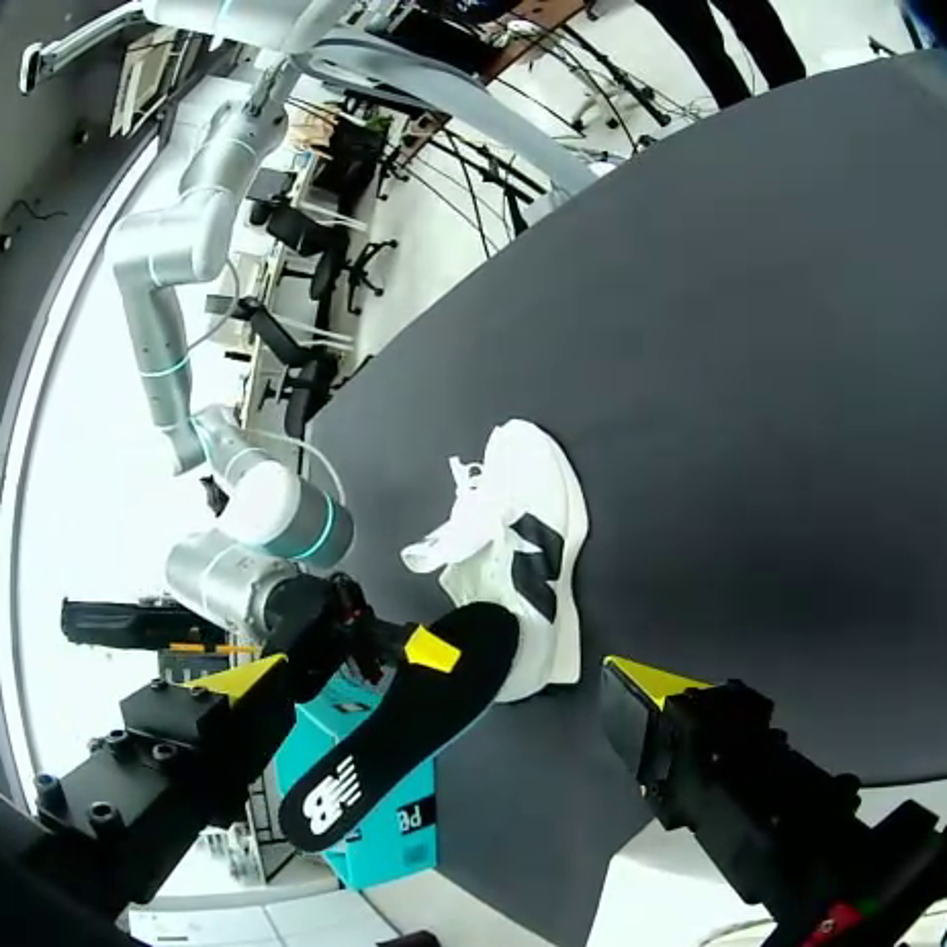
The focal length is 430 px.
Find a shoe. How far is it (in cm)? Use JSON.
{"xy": [508, 543], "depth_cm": 39.3}
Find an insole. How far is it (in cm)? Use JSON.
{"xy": [444, 684], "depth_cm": 30.7}
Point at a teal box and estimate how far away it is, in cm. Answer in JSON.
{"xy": [391, 847], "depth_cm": 49.3}
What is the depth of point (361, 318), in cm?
314.3
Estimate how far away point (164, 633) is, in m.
2.008
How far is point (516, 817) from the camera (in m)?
0.428
